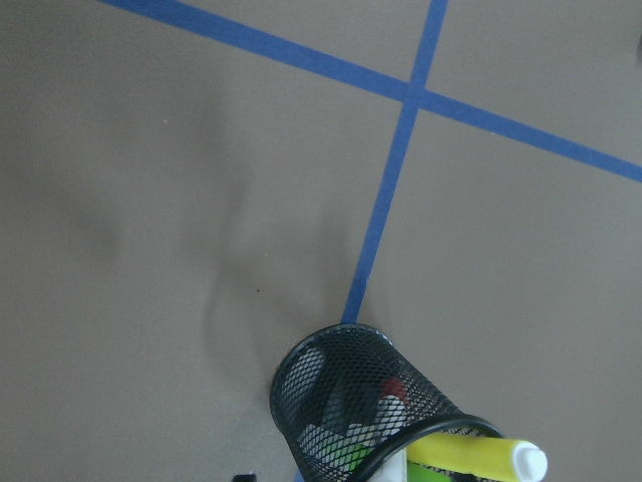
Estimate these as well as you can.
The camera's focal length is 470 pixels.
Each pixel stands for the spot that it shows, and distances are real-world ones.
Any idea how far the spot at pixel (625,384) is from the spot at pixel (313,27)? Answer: 376 mm
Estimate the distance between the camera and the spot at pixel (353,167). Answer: 242 mm
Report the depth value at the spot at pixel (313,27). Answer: 216 mm
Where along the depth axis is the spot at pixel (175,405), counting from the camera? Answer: 243 mm
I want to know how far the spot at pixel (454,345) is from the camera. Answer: 303 mm
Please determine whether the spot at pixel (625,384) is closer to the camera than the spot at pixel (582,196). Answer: no
